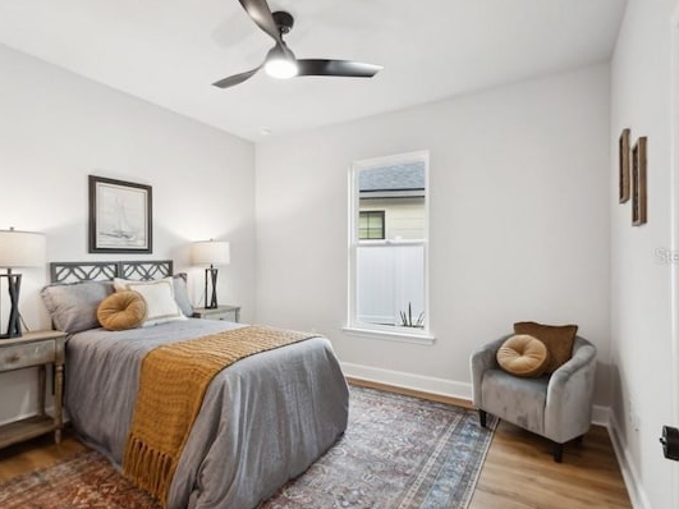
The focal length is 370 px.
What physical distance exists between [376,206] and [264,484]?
281cm

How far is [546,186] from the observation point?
3.06 meters

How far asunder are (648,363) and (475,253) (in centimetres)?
176

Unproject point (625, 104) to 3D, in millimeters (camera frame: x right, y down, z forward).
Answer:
(1697, -891, 2254)

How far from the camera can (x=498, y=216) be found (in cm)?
326

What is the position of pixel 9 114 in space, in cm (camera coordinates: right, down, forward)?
(-235, -100, 262)

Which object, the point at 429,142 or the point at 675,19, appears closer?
the point at 675,19

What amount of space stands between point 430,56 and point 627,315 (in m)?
2.14

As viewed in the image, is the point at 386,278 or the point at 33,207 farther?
the point at 386,278

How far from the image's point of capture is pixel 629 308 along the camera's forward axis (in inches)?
84.7

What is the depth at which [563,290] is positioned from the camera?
9.84 feet

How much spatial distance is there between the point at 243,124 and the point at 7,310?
8.89 feet

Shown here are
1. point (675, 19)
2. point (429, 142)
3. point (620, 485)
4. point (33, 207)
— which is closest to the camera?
point (675, 19)

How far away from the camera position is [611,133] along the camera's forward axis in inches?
110

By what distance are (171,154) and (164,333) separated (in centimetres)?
201

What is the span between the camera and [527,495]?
6.57ft

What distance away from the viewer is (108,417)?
2279 millimetres

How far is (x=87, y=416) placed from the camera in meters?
2.44

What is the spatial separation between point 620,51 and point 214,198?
374cm

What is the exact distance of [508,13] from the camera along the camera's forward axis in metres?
2.28

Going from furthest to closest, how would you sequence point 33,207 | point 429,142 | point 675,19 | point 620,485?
1. point 429,142
2. point 33,207
3. point 620,485
4. point 675,19

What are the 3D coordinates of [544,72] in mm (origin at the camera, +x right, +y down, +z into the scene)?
(1618, -1443, 2998)

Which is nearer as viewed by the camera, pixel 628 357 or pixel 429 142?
pixel 628 357
